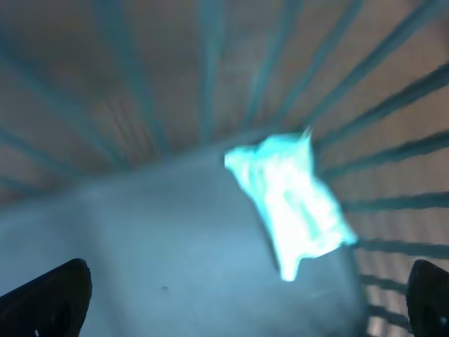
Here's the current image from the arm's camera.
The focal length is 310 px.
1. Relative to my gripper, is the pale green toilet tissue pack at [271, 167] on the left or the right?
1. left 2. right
2.
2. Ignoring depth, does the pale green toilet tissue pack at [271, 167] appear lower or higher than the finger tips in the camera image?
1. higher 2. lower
1.
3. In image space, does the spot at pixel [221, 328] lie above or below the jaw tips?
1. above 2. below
2.
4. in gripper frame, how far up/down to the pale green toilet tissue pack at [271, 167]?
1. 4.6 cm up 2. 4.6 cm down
2.
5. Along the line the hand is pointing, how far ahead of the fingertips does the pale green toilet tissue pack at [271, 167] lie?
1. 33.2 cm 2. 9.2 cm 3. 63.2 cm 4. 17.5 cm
4.
